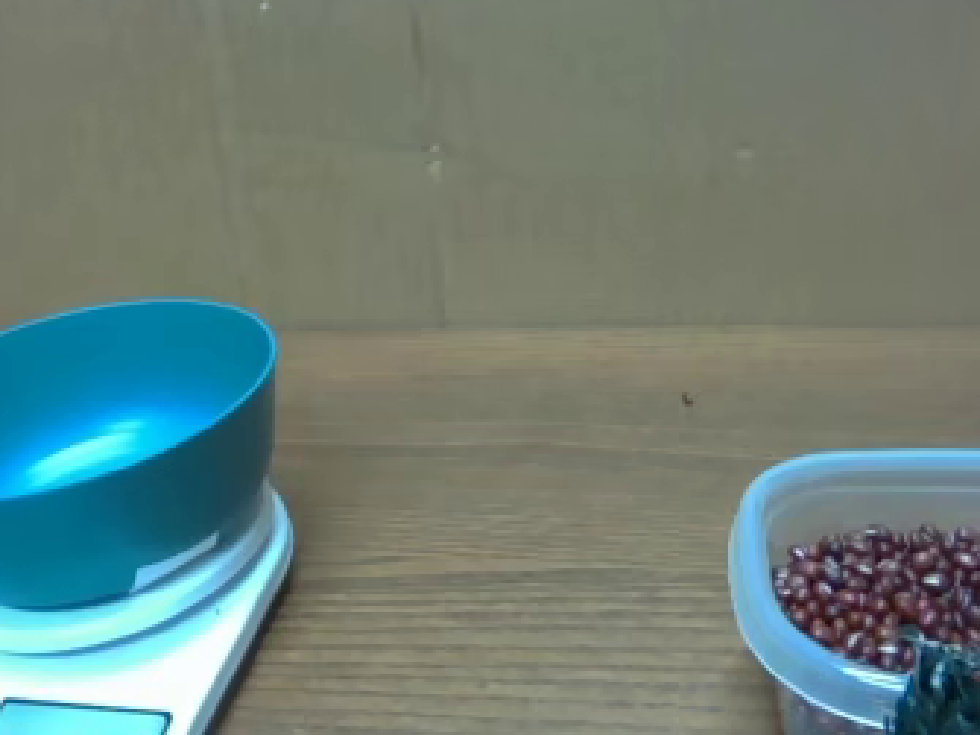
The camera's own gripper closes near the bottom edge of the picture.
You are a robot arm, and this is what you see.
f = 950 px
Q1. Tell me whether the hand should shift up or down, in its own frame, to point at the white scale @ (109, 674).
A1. down

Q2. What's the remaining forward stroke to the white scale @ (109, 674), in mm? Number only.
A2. 191

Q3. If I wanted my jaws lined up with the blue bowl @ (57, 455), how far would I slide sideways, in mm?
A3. left: 179

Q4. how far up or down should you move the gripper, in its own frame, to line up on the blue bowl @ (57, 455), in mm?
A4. down: 152

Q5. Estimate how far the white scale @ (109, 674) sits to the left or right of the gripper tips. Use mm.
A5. left: 119

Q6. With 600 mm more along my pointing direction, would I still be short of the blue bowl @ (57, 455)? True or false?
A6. false

